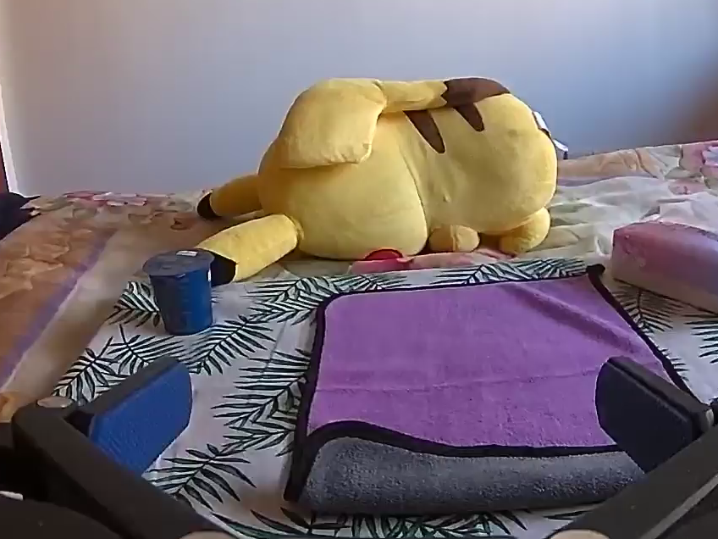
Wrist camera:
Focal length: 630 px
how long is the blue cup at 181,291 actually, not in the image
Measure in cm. 7.8 cm.
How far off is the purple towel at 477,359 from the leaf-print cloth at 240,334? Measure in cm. 21.8 cm.
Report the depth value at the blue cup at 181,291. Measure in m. 0.544 m.
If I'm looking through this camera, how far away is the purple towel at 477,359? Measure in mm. 492 mm.
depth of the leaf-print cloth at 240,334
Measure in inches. 22.0 in.
